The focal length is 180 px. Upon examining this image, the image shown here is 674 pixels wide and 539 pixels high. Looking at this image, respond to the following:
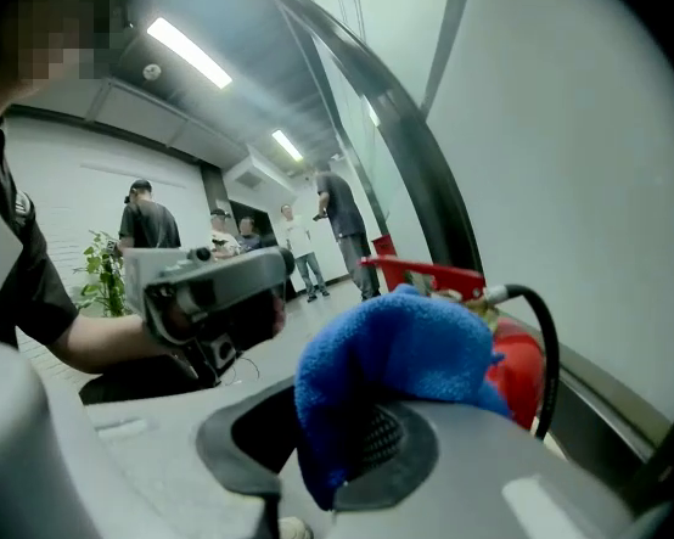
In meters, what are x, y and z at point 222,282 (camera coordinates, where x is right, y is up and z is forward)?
(-0.082, -0.009, 0.116)

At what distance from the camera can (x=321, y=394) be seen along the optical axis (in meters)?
0.07

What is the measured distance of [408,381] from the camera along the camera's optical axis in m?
0.08

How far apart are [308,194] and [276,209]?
96.3 cm

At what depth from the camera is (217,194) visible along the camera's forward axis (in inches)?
115.07

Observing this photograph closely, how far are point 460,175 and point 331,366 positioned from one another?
608 millimetres

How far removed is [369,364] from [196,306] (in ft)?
0.43

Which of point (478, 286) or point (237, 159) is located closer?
point (478, 286)

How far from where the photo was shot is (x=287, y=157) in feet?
13.26

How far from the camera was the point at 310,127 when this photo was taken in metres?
3.34

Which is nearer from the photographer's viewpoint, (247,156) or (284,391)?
(284,391)

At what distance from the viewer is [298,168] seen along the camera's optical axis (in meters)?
4.70

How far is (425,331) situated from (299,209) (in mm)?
5080

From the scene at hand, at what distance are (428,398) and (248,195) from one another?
4.71 m

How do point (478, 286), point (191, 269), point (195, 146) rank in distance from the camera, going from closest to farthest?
point (478, 286), point (191, 269), point (195, 146)

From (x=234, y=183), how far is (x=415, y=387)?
4259 millimetres

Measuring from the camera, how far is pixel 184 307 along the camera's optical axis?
4.75 inches

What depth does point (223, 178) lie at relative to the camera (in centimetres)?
317.2

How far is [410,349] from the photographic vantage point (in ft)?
0.26

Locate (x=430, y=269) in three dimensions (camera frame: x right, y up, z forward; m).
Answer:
(0.076, 0.001, 0.142)

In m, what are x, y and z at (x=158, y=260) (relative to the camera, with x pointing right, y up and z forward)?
(-0.166, 0.011, 0.129)

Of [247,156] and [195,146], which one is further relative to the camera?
[247,156]

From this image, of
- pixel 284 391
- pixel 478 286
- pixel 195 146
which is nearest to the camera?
pixel 284 391
